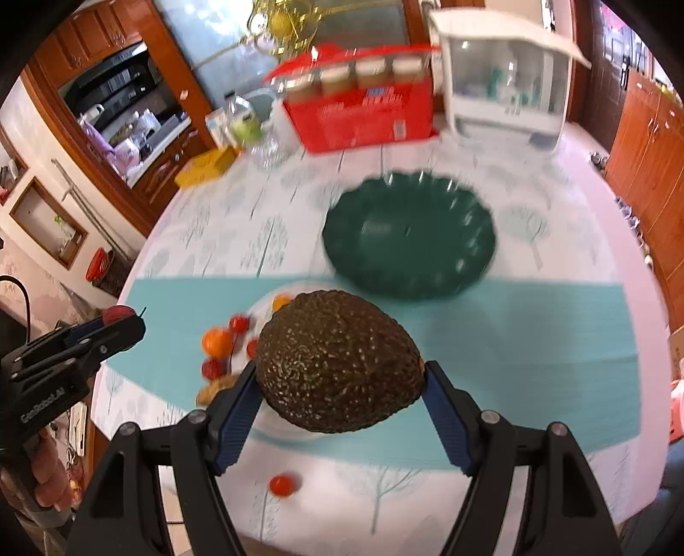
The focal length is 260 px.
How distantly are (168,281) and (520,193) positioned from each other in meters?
0.690

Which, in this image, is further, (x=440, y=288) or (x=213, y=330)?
(x=213, y=330)

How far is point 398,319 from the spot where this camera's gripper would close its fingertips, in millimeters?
188

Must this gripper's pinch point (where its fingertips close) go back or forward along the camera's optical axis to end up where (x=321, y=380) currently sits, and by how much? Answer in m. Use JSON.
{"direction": "back", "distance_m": 0.046}

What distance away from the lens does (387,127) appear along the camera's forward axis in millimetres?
441

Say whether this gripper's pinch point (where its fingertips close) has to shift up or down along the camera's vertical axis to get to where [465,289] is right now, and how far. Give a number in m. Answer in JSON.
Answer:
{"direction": "up", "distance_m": 0.042}

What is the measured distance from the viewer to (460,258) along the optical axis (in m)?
0.307

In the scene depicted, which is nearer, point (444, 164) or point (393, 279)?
point (393, 279)

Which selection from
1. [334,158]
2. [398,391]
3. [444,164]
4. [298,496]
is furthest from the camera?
[334,158]

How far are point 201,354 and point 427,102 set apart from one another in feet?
1.963

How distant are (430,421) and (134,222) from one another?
5.213 ft

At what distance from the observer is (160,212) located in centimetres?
124.5

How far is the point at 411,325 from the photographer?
0.977ft

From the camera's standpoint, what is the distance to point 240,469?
25.4 cm

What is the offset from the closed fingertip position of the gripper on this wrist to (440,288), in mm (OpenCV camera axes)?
(112, -43, 159)

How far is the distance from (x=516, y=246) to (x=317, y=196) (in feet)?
1.122

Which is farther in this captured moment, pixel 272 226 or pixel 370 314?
pixel 272 226

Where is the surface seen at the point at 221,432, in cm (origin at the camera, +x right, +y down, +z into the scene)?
(-3.8, 4.3, 6.6)

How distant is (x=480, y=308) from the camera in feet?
0.930

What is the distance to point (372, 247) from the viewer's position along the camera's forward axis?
35.6 centimetres

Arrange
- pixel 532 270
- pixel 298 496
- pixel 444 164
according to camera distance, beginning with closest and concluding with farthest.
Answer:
pixel 298 496 < pixel 532 270 < pixel 444 164

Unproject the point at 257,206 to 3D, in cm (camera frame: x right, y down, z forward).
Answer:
(-16.9, -17.3, 48.0)

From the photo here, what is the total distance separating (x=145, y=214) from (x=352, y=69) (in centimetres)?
134.8

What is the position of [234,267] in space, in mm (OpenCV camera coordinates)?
(-184, -46, 415)

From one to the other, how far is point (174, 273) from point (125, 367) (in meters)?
0.228

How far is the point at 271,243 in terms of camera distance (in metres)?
0.418

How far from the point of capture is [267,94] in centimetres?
47.1
